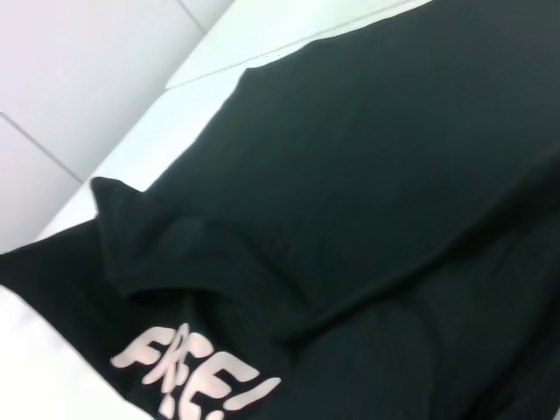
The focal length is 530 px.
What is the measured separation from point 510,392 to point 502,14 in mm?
313

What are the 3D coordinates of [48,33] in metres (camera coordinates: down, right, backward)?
(-0.300, -0.397, -0.899)

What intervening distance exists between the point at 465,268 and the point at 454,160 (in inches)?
3.56

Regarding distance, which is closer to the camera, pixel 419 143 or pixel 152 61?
pixel 419 143

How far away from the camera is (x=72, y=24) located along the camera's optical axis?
921mm

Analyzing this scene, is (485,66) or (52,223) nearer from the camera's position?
(485,66)

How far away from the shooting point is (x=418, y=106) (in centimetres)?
40.4

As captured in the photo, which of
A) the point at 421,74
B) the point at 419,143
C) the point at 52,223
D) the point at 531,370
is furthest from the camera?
the point at 52,223

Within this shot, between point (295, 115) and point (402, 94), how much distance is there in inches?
4.97

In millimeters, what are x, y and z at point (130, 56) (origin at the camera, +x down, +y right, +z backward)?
(-289, -286, -991)

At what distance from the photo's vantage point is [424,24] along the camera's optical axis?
0.48 metres

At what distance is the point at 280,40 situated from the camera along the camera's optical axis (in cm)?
73.9

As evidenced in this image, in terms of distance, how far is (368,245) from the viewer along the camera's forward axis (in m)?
0.33

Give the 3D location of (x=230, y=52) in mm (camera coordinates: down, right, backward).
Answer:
(-256, -88, -857)

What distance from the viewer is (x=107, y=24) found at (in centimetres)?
95.8

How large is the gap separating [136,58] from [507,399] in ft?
3.07

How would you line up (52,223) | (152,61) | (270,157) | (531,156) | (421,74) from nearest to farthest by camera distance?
(531,156) → (421,74) → (270,157) → (52,223) → (152,61)

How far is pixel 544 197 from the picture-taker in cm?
27.2

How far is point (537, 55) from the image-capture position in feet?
1.18

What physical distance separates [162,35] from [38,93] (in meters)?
0.26

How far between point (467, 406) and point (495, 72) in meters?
0.24

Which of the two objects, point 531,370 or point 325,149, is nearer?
point 531,370

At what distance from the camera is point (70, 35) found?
0.92 m
